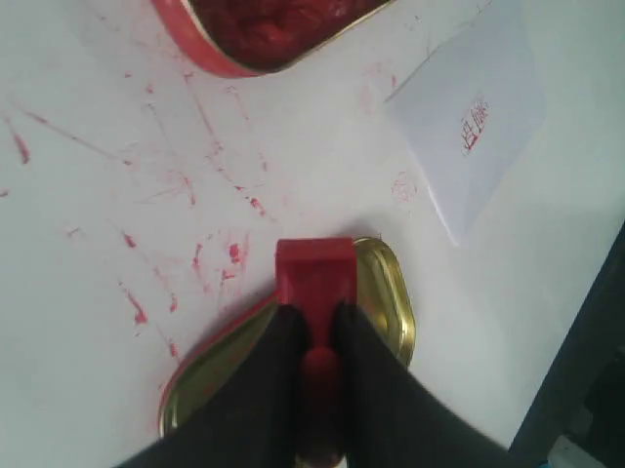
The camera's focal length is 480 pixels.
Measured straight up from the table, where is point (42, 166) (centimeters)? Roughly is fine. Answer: 0
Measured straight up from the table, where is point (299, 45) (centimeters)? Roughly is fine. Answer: 2
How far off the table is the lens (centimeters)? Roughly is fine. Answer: 16
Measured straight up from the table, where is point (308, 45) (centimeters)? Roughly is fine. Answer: 2
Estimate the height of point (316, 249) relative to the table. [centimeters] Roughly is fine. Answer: 8
